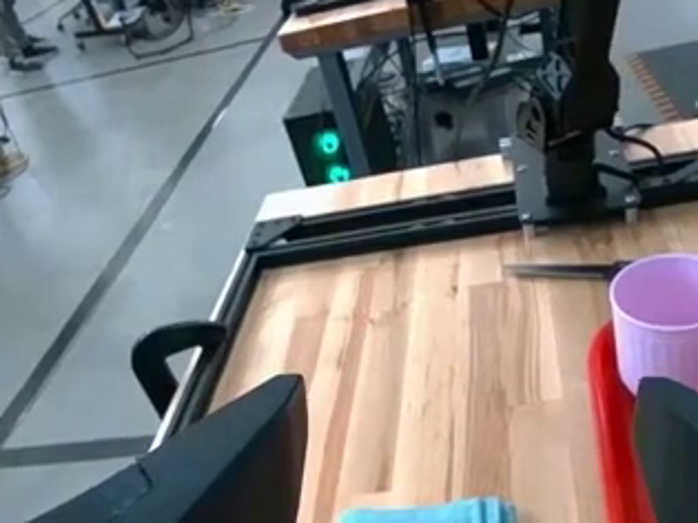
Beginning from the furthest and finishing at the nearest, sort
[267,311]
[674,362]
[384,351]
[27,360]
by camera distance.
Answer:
[27,360] > [267,311] > [384,351] > [674,362]

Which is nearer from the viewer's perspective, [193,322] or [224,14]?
[193,322]

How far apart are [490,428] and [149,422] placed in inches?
65.92

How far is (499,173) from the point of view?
89.5 cm

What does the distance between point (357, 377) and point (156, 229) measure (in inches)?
101.40

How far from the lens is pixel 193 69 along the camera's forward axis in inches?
192.84

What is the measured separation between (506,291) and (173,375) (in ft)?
1.151

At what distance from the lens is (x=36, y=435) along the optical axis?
2170 mm

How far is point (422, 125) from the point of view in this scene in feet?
7.965

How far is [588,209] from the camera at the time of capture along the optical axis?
0.753 metres

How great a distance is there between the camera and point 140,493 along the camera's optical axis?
70 millimetres

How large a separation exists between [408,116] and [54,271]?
5.308 feet

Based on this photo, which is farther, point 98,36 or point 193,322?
point 98,36

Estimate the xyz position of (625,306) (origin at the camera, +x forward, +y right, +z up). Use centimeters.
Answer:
(53.3, 21.3, -3.5)

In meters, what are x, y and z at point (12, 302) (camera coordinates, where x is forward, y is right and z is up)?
(2.922, -1.306, -0.164)

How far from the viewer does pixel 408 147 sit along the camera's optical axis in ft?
7.933

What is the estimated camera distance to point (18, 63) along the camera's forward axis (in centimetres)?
569.7

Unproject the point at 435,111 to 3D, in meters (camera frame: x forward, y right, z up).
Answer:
(2.499, 0.305, 0.518)

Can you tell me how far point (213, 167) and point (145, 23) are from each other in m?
2.916

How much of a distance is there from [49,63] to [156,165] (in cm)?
261.2

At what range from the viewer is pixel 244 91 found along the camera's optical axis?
14.092ft

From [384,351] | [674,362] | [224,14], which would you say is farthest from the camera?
[224,14]

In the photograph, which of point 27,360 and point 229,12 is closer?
point 27,360
